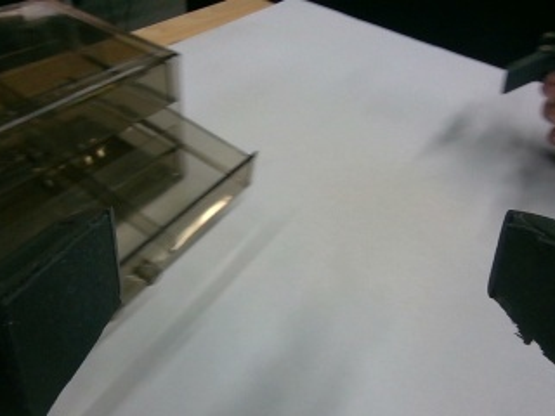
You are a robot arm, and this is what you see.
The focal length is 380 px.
Depth of the point at (306, 170) minus depth of the point at (408, 248) in centimetres? A rough figure will do.
5
Depth of the point at (495, 87) minus depth of the point at (306, 117) in centimetres? A rough figure will do.
10
Depth of the low drawer at (188, 184) minus depth of the box at (13, 113) in centimetres? A rough figure will do.
13
depth from camera for the point at (271, 137)
I need it in centimetres. A rough figure will do.
36
Order the point at (77, 47) and the point at (366, 387) by distance to the camera: which is closest?
point at (366, 387)
What's the straight distance from the box at (13, 113) over to the low drawer at (188, 184) in centimetres? A rough figure will do.
14
